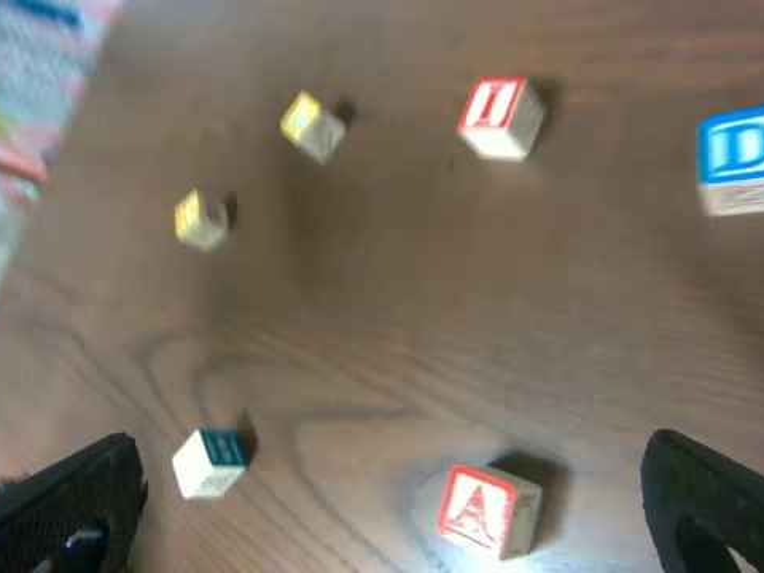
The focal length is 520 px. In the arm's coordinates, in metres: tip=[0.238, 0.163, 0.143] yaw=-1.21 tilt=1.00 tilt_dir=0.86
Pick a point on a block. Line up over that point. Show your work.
Block: at (752, 140)
Spot straight below the gripper: (613, 489)
Error right in the picture ≈ 0.077 m
Error up in the picture ≈ 0.116 m
Picture right, in the arm's axes = (cos(yaw), sin(yaw)) = (cos(-1.21), sin(-1.21)) = (0.353, -0.936)
Picture up, in the arm's axes = (-sin(yaw), cos(yaw)) = (0.936, 0.353)
Move = error right × picture right + error up × picture up = 0.077 × (0.353, -0.936) + 0.116 × (0.936, 0.353) = (0.136, -0.031) m
New position = tip + move = (0.238, 0.163) + (0.136, -0.031) = (0.374, 0.132) m
Distance to move = √(0.136² + (-0.031)²) = 0.139 m
Already lined up (within 0.02 m)? 0.139 ≥ 0.02, so no
